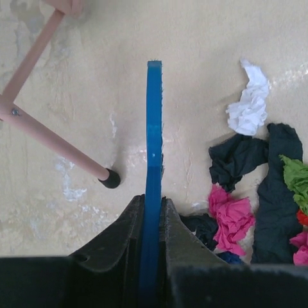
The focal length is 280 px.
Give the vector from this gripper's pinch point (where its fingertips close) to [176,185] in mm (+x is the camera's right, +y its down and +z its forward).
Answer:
(26, 10, 161)

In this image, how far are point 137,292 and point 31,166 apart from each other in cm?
30.6

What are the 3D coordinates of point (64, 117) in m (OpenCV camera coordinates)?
(-0.104, -0.042, 0.330)

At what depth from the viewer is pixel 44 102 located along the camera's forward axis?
333 mm

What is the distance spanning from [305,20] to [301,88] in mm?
62

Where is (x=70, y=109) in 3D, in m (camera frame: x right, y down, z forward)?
(-0.096, -0.051, 0.326)

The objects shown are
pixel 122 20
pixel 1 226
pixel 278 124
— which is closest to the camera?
pixel 278 124

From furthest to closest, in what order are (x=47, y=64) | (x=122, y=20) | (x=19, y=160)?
(x=19, y=160), (x=47, y=64), (x=122, y=20)

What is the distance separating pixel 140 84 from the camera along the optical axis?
300mm

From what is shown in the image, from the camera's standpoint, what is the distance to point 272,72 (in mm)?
264

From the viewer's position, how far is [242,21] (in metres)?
0.263

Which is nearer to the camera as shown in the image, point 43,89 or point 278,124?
point 278,124

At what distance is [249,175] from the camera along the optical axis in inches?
11.32

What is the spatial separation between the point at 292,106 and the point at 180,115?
11.3 cm

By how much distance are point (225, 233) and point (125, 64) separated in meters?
0.207

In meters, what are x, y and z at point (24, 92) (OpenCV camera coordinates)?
(-0.154, -0.074, 0.337)

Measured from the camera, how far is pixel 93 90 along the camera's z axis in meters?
0.314

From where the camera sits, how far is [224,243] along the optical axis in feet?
0.938

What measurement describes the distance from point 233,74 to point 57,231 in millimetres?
288

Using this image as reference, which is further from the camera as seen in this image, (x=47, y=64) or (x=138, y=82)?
(x=47, y=64)

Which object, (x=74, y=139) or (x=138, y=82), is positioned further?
(x=74, y=139)

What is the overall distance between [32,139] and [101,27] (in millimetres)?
158

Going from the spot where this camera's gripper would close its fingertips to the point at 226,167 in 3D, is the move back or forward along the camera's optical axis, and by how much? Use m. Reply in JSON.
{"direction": "forward", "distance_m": 0.124}

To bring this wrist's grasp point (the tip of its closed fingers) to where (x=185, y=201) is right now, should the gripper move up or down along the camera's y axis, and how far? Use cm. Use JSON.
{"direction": "down", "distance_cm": 2.8}

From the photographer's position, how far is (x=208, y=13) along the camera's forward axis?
0.269 meters

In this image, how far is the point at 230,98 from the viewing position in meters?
0.279

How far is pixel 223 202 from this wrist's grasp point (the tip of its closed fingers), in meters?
0.161
